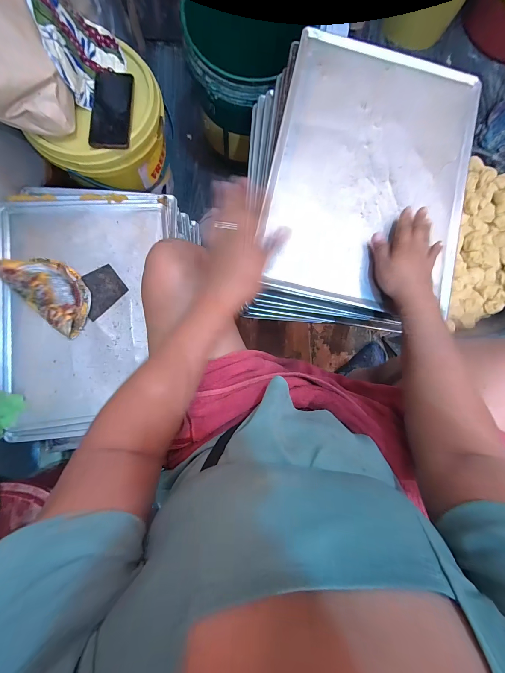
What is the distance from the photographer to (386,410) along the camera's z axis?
440 millimetres

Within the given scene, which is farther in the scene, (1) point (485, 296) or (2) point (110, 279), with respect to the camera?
(1) point (485, 296)

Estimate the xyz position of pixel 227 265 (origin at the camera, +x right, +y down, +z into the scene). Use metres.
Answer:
(-0.029, -0.083, 0.314)

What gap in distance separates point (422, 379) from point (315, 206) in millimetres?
308

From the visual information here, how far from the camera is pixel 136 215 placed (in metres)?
0.593

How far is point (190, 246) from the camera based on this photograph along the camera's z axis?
424 millimetres

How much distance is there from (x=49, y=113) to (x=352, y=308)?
0.649 meters

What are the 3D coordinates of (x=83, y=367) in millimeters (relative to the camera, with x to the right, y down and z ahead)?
(-346, 63, 553)

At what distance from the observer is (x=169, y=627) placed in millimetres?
145

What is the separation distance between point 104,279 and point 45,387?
9.69 inches

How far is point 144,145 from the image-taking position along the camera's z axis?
0.561 metres

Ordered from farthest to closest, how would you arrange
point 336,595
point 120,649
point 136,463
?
point 136,463 > point 336,595 > point 120,649

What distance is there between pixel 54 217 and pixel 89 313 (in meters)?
0.222

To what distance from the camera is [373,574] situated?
0.571ft

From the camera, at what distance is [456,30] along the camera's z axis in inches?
37.05

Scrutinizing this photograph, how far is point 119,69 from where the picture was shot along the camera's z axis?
1.830 feet

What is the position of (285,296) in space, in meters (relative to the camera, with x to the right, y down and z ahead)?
(0.056, -0.066, 0.453)

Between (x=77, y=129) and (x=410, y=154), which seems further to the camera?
(x=77, y=129)

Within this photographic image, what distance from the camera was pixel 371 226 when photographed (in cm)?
44.6

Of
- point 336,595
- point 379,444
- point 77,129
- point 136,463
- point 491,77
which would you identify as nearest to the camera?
point 336,595

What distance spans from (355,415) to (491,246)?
0.767 metres

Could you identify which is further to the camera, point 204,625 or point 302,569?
point 302,569

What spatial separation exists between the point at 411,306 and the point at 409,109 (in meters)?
0.366
